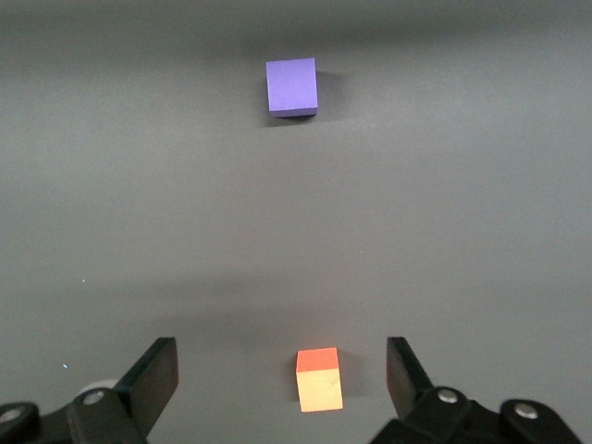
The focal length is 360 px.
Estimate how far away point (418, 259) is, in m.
0.53
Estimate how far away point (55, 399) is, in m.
0.59
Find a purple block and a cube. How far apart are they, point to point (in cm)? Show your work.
Purple block: at (290, 78), depth ≈ 44.0 cm
Cube: at (317, 365), depth ≈ 51.7 cm
Gap in the image plane ≈ 38.7 cm
Depth gap = 51.7 - 44.0 = 7.7 cm
Total distance = sqrt(gap in the image plane^2 + depth gap^2) = sqrt(38.7^2 + 7.7^2) = 39.5 cm
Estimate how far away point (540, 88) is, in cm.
48.6
